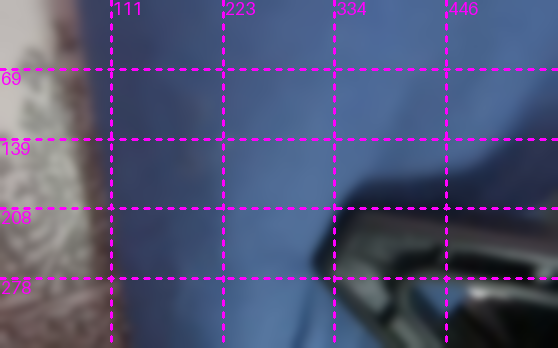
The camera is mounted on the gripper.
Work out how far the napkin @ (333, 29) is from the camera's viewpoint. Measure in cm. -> I'd estimate 5.3cm.
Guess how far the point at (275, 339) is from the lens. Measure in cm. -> I'd say 8.4cm.
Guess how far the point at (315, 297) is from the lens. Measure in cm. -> Approximately 8.7cm.
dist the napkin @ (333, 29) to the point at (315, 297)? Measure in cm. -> I get 5.1cm.
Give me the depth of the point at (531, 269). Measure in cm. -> It's roughly 7.1cm from the lens.
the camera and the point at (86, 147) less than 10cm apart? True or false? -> true
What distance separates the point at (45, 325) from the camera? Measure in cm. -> It's roughly 6.3cm from the lens.
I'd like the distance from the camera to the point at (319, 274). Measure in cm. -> The point at (319, 274) sits about 8.0cm away.
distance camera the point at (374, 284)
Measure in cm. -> That's 7.9cm.
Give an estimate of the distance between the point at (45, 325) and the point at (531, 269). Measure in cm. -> Best guess: 7.2cm.
